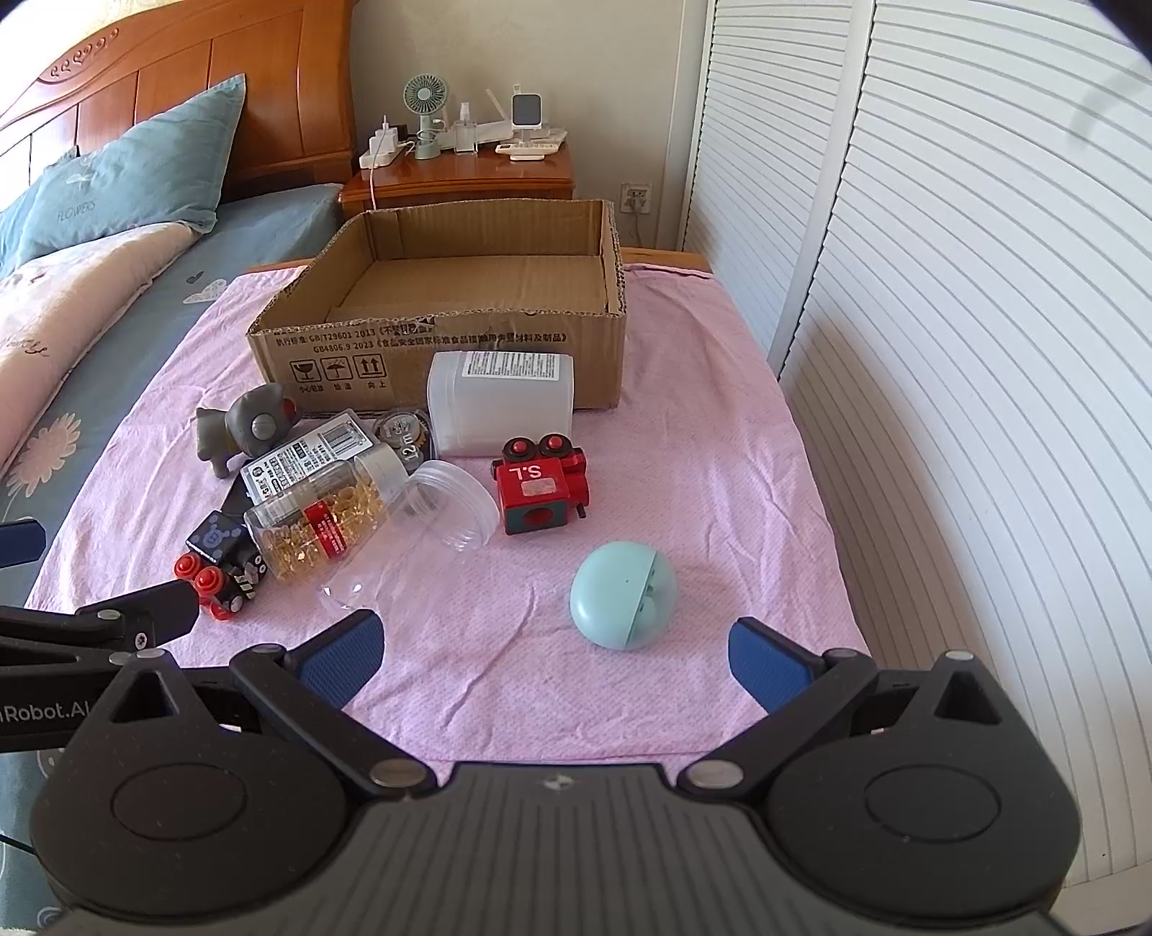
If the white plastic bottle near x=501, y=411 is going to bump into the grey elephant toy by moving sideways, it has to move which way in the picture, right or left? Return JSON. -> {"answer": "left"}
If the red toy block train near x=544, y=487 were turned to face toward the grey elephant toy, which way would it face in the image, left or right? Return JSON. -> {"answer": "left"}
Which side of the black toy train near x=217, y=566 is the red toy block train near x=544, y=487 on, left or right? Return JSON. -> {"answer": "right"}
